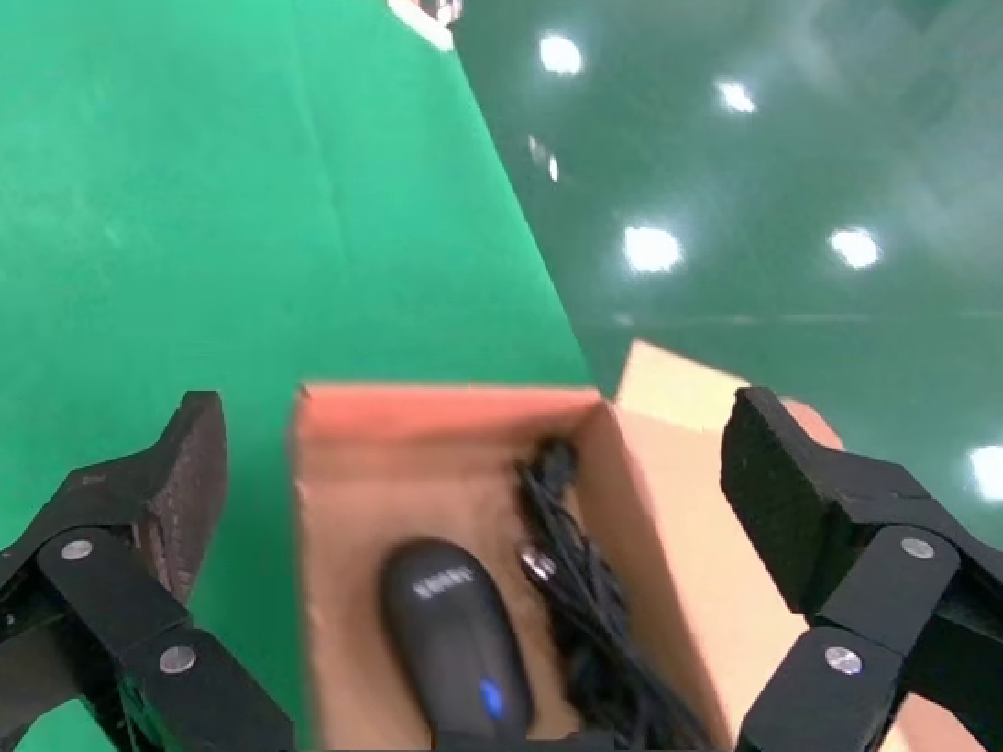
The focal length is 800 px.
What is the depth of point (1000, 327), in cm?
193.0
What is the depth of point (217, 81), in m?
0.583
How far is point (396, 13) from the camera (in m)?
0.710
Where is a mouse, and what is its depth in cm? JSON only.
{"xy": [442, 606], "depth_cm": 36.9}
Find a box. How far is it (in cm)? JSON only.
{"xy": [409, 452], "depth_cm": 44.3}
